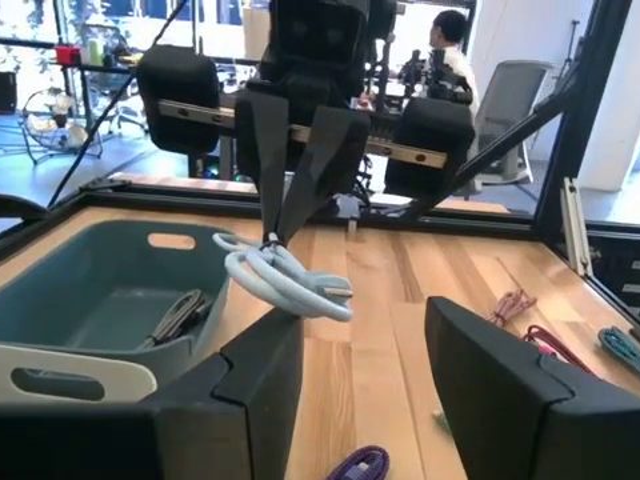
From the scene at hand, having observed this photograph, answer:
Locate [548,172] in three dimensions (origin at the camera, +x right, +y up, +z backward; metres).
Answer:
(0.355, 0.105, -0.661)

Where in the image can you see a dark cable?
(176, 316)

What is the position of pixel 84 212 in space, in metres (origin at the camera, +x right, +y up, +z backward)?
(-0.357, 0.042, -0.659)

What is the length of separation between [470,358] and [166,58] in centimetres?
22.4

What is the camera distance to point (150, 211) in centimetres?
68.8

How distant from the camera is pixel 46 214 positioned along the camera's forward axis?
1.924 ft

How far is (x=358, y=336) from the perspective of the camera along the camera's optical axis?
422 millimetres

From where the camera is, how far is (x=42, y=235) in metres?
0.575

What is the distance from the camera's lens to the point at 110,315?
1.369ft

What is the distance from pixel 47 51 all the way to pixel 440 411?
4.954 m

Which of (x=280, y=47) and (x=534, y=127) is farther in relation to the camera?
(x=534, y=127)

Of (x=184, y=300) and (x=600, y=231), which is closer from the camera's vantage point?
(x=184, y=300)

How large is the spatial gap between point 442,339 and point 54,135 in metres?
4.643

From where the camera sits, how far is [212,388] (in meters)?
0.062

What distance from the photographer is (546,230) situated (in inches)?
26.53

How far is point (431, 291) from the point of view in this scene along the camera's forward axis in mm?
515

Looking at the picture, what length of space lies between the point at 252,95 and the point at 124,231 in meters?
0.270
